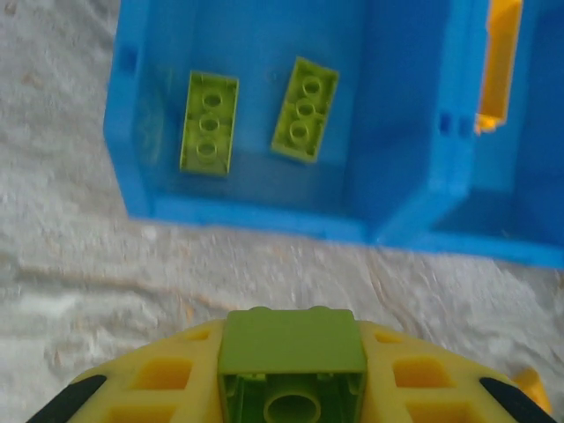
Edge to edge, how wide is the lime green brick at (212, 92)? Report lengths in cm. Reply in plain English.

The lime green brick at (212, 92): about 3.1 cm.

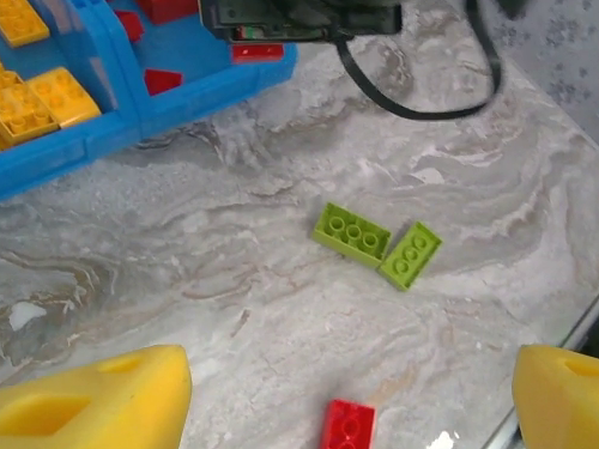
Edge to edge, how wide is the lime green lego at (343, 230)? Report lengths in cm. Reply in plain English.

The lime green lego at (343, 230): about 3.7 cm.

